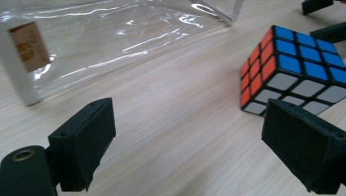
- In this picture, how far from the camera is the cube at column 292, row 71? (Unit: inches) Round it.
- 5 in
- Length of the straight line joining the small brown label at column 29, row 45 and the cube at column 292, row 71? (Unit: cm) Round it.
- 18 cm
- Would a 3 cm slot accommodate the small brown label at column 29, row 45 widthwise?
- yes
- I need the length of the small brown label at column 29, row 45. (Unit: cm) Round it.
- 3 cm
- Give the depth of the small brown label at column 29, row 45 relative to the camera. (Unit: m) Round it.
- 0.11 m
